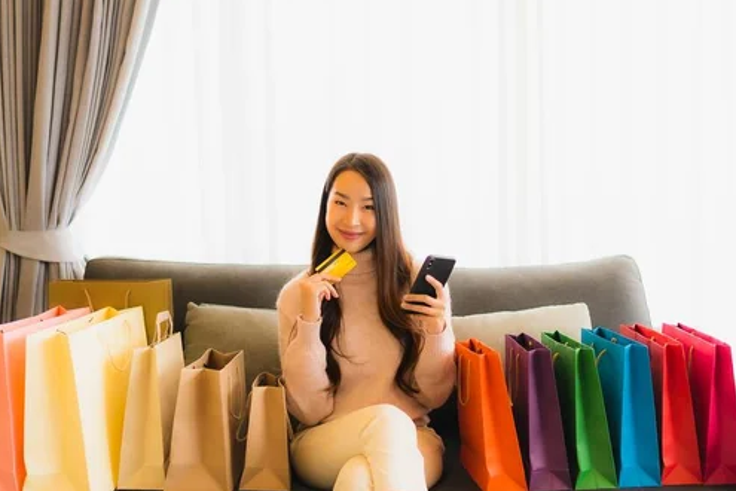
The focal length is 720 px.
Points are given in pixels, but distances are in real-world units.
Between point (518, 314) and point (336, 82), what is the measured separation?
1061 millimetres

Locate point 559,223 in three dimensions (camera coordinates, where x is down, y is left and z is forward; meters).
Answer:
(-0.08, -0.70, 2.64)

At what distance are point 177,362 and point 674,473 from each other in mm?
1234

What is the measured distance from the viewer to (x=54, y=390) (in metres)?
1.59

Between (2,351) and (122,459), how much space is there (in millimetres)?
363

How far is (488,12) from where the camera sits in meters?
2.60

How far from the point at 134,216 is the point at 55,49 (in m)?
0.62

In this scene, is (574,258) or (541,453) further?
(574,258)

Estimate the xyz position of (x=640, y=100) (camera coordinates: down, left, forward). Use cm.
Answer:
(-52, -98, 261)

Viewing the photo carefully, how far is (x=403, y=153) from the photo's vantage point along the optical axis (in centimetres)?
258

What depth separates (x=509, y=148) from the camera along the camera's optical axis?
103 inches

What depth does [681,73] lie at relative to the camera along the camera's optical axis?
261cm

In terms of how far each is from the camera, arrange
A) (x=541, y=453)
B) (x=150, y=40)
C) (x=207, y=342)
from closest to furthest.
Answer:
(x=541, y=453), (x=207, y=342), (x=150, y=40)

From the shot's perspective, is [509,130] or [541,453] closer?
[541,453]

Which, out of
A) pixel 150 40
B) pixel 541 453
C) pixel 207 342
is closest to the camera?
pixel 541 453

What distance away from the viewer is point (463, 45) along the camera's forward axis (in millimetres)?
2583

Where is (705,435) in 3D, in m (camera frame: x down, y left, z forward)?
(0.45, -0.79, 1.70)

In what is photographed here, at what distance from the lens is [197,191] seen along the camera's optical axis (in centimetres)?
259

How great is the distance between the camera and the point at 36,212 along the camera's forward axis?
2.34 metres

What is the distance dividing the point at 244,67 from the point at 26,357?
134 cm

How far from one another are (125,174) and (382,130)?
3.07 feet

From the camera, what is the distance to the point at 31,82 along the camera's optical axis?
2.34 meters

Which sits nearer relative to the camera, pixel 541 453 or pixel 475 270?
pixel 541 453
